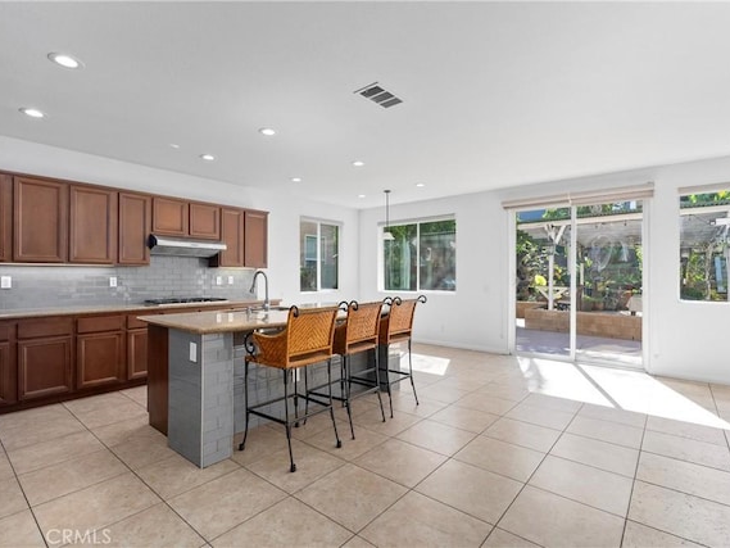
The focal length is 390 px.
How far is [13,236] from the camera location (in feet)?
11.8

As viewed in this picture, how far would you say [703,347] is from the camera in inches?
188

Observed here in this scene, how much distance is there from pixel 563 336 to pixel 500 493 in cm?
581

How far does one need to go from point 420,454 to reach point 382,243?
218 inches

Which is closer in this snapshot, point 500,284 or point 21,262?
point 21,262

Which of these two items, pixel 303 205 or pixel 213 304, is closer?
pixel 213 304

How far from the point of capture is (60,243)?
3.90 metres

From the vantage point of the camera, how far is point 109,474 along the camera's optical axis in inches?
96.2

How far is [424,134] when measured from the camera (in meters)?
3.75

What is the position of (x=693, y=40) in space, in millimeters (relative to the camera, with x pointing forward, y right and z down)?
(2292, 1902, -1356)

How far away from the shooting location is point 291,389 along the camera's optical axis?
3.53m

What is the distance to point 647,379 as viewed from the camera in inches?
192

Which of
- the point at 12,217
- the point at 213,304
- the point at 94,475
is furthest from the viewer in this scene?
the point at 213,304

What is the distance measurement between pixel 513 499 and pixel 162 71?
11.4 feet

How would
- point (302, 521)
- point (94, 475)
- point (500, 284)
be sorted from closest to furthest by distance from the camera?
point (302, 521) < point (94, 475) < point (500, 284)

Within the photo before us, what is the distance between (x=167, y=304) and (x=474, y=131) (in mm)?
3852

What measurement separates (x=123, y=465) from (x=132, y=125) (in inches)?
112

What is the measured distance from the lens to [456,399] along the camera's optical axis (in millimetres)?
3987

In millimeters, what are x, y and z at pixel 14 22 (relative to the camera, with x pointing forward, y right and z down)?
(2057, -1911, -1372)

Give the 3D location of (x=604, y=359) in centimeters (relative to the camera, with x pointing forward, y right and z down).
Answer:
(564, 344, 123)

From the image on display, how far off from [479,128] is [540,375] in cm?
319

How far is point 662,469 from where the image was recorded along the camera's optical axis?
8.61 ft

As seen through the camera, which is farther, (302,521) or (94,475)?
(94,475)
